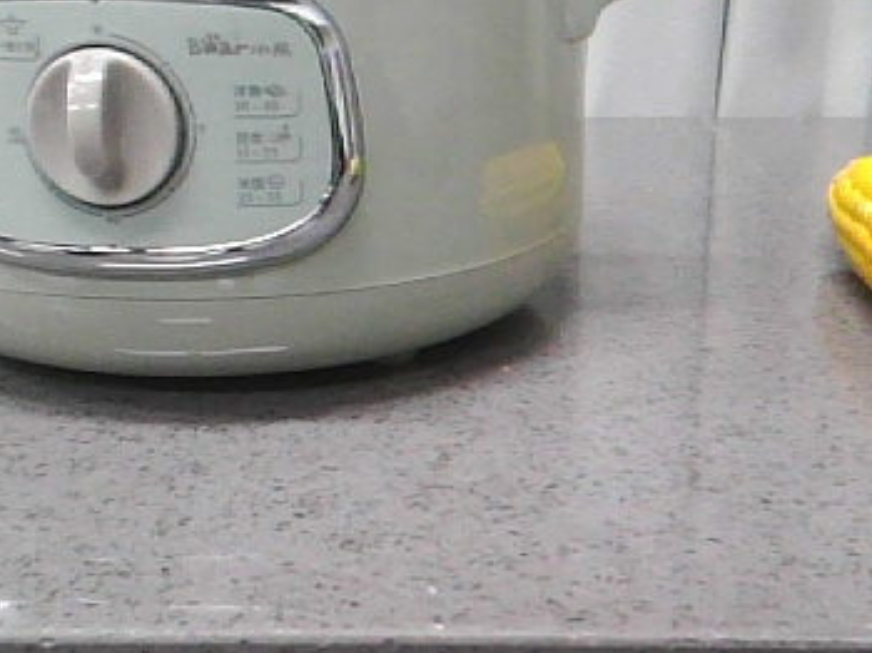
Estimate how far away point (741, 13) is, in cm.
81.0
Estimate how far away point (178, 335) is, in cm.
33.5
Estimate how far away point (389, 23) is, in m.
0.323
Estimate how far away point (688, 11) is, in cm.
80.4
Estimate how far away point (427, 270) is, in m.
0.351
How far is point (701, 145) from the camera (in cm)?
83.6
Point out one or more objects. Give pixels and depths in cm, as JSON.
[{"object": "pale green electric cooking pot", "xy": [93, 145], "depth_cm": 29.7}]
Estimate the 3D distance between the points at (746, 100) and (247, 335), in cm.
59.1
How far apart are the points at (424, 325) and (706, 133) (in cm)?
53.7
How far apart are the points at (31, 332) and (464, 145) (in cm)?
13.3
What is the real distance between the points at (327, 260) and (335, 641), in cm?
12.3
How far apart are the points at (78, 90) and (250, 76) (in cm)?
4.2
